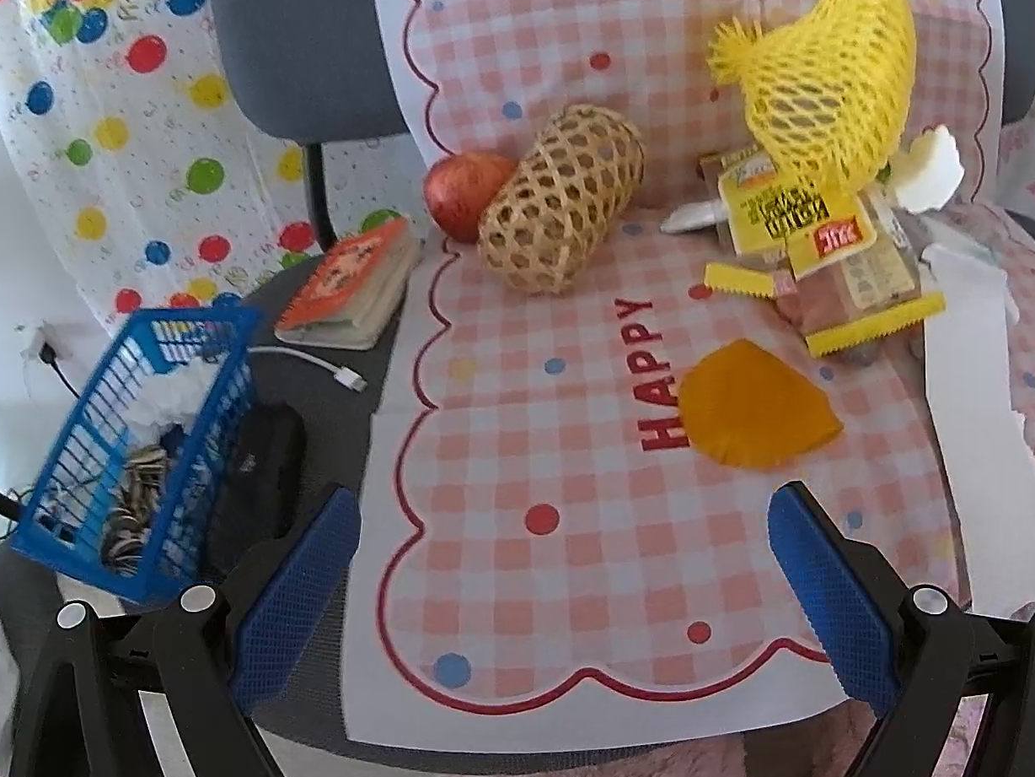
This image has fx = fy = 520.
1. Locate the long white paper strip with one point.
x=987, y=438
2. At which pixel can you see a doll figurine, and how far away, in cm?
Not in frame
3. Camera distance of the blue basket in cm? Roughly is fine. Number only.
22
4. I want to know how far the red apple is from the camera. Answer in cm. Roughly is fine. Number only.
36
